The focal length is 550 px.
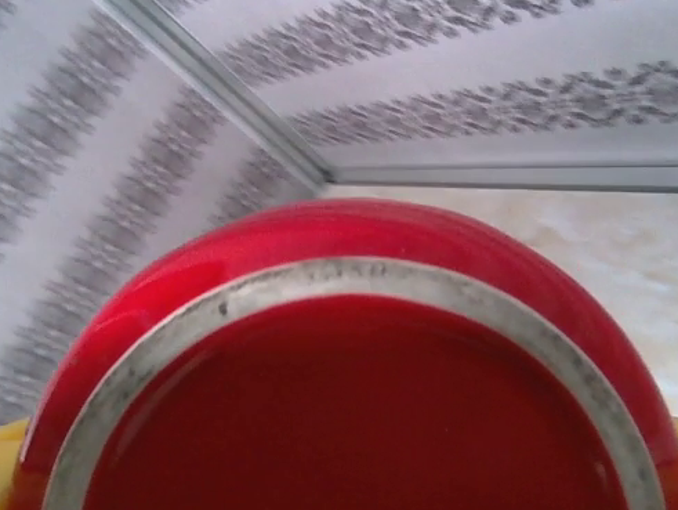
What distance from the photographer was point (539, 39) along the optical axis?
1.418ft

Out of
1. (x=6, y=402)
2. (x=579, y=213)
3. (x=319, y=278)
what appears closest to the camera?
(x=319, y=278)

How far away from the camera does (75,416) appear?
0.063m

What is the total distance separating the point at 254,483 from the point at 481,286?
0.036m

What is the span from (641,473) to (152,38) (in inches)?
28.39

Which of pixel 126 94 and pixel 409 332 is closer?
pixel 409 332

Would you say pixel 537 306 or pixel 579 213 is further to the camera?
pixel 579 213

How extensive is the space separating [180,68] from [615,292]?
0.570m

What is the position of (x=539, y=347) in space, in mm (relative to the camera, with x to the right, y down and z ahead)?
(23, 10, 62)

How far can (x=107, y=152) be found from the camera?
65.7 cm

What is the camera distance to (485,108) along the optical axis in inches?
21.43

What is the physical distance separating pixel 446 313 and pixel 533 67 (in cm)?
46.1

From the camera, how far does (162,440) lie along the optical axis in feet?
0.214

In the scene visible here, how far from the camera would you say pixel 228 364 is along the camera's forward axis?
0.064 meters

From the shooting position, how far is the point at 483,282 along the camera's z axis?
6.2 centimetres

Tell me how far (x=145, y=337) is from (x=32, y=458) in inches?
0.80

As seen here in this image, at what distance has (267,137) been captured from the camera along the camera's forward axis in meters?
0.788

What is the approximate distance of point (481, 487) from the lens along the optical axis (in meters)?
0.066

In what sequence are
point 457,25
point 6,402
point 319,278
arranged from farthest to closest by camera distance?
point 6,402
point 457,25
point 319,278

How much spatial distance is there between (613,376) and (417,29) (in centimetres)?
47.9

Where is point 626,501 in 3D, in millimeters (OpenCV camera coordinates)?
(34, 29, 64)

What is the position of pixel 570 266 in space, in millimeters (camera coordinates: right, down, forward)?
(205, 10, 481)

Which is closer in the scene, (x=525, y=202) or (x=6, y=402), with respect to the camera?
(x=525, y=202)
